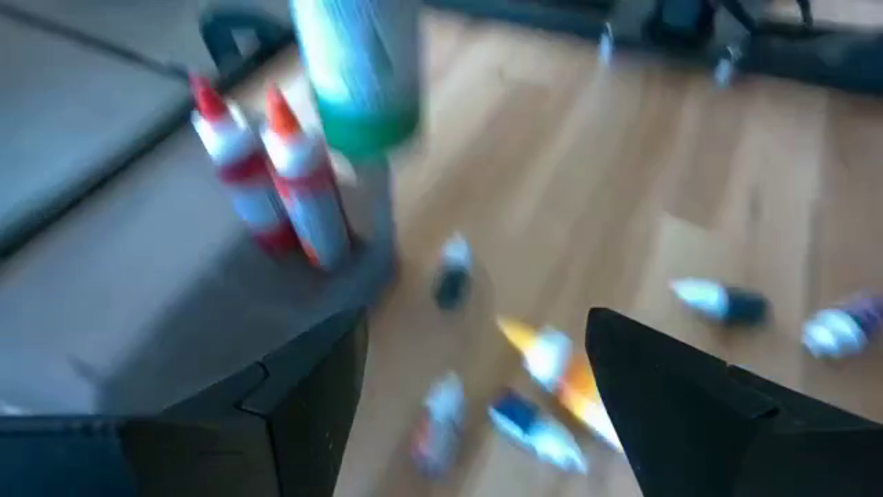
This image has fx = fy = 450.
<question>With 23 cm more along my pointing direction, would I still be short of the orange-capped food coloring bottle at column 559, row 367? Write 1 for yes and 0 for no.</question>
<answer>0</answer>
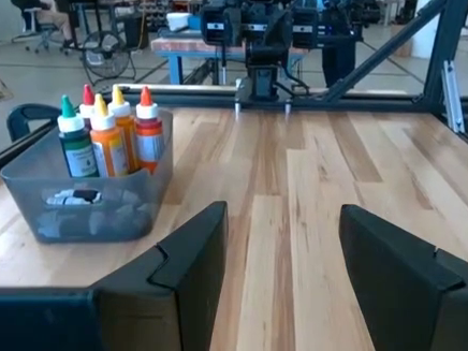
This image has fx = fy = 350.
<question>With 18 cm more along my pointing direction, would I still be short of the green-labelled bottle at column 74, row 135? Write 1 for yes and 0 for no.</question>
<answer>1</answer>
